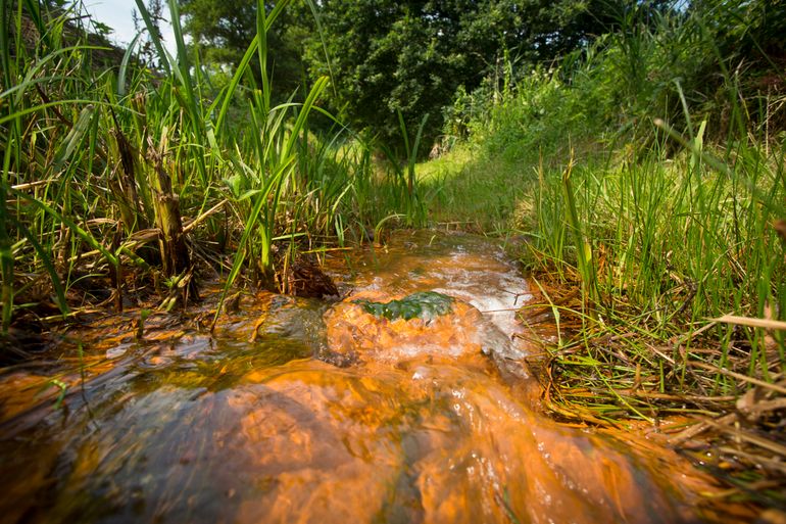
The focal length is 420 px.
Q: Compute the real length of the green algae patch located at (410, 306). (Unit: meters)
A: Around 0.170 meters, longest side.
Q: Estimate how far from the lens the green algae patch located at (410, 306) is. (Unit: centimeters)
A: I'd estimate 71.7 centimeters.
